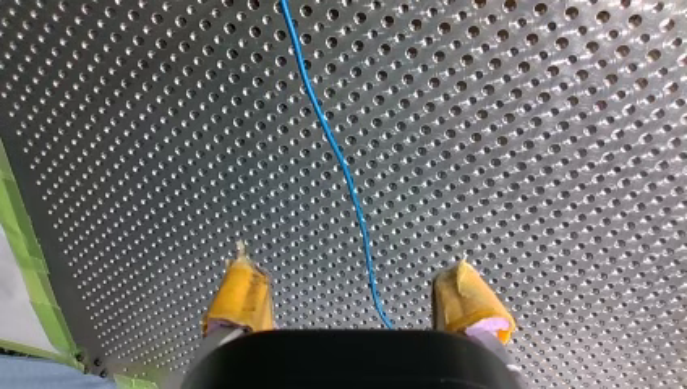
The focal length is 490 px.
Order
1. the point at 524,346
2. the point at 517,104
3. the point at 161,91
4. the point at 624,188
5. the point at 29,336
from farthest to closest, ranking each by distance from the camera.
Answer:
the point at 29,336 > the point at 524,346 > the point at 161,91 > the point at 624,188 > the point at 517,104

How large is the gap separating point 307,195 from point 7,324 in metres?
0.564

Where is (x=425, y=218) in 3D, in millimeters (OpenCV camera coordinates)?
(73, 9, 446)

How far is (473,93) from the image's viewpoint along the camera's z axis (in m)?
0.368

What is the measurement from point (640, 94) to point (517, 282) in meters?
0.205

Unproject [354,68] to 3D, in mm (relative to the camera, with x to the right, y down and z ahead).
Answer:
(7, -107, 376)

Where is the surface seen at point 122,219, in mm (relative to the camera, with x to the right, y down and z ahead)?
(-241, 12, 530)

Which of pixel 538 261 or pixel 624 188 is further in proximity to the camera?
pixel 538 261

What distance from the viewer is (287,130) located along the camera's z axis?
423 mm

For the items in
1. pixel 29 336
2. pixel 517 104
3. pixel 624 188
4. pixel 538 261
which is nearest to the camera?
pixel 517 104

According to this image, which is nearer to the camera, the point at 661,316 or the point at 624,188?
the point at 624,188

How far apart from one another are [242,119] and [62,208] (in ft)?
0.860

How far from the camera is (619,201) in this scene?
0.397 metres

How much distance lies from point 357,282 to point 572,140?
25.0 centimetres

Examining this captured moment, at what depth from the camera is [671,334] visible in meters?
0.470

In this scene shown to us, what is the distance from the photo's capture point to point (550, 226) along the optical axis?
42.5 cm

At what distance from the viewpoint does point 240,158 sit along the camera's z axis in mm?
450

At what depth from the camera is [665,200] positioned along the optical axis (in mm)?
388

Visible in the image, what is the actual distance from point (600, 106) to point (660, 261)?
16.3 centimetres

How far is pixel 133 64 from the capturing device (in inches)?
16.19

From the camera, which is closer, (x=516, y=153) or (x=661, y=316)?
(x=516, y=153)

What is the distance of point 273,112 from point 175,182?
138 mm

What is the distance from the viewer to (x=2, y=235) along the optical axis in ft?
1.941
